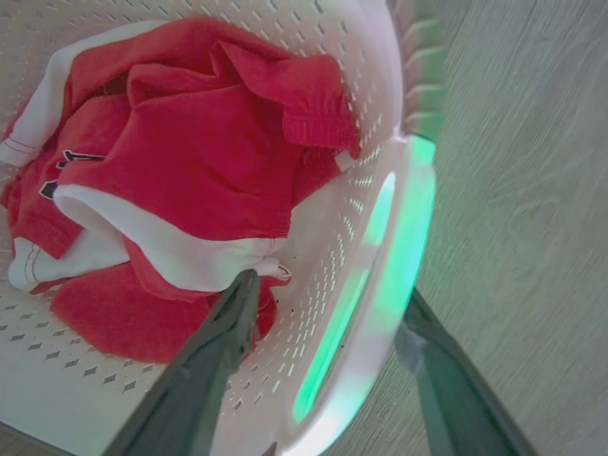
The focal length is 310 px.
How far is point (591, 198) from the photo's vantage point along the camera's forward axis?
205mm

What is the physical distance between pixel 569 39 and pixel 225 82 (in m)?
0.226

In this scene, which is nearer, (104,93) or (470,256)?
(104,93)

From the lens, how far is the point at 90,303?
20.6 centimetres

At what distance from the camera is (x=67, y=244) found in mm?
203

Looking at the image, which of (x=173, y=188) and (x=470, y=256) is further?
(x=470, y=256)

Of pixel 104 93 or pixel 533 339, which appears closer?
pixel 104 93

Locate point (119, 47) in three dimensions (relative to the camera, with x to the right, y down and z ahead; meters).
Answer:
(-0.106, -0.104, 0.179)

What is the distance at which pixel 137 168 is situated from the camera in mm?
162

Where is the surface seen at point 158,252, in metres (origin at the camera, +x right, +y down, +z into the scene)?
(-0.075, 0.012, 0.163)

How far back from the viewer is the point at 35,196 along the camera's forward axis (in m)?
0.199

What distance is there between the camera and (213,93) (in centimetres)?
16.6

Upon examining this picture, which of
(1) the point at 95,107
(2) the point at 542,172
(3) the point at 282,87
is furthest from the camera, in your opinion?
(2) the point at 542,172

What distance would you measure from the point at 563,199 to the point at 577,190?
1.1 centimetres

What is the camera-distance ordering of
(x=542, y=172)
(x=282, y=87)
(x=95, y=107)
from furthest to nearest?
(x=542, y=172) > (x=95, y=107) > (x=282, y=87)

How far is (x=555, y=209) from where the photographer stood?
0.211 metres

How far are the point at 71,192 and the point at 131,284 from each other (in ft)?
0.233

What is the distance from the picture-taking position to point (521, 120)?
0.208 meters

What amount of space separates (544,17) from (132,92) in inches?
10.35

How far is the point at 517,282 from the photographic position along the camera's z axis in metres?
0.223

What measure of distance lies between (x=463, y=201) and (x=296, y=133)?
13.8cm

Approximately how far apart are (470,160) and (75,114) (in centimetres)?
26.0

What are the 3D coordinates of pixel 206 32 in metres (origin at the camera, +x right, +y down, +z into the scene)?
(-0.053, -0.106, 0.169)
